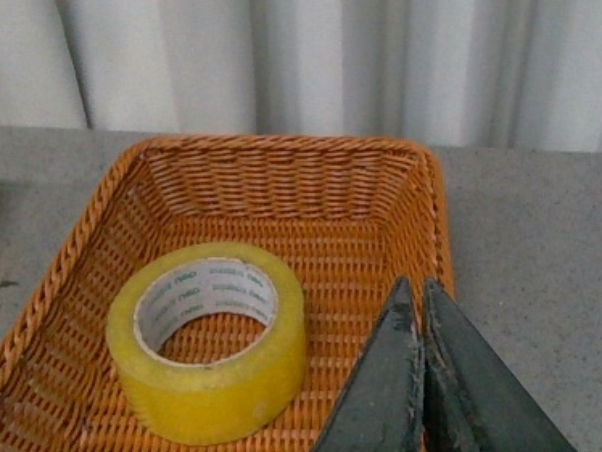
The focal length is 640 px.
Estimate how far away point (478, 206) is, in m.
0.56
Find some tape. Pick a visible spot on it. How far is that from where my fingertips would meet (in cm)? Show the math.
Where the fingertips would meet: at (397, 293), depth ≈ 10.0 cm
Tape: at (211, 402), depth ≈ 33.0 cm
Ahead = object depth - fingertip depth = 33.0 - 10.0 = 23.0 cm
Right of the fingertips ≈ -7.8 cm
Down from the fingertips ≈ 10.9 cm
Straight-line distance = √(ahead² + right² + down²) = √(23.0² + (-7.8)² + 10.9²) = 26.6 cm
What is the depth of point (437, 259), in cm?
39.8
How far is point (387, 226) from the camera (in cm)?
50.2
